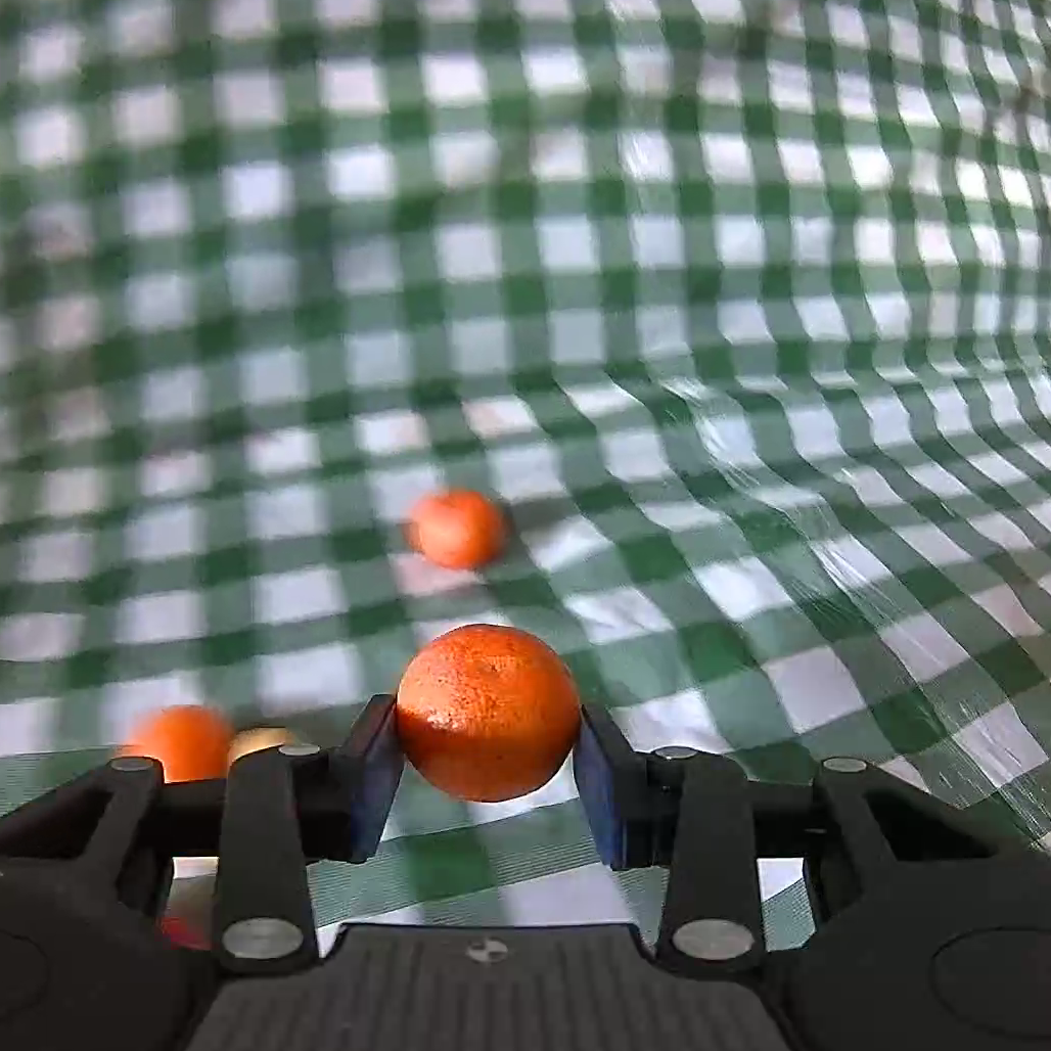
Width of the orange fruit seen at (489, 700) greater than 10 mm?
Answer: Yes.
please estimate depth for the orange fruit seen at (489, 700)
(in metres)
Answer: That's 0.12 m.
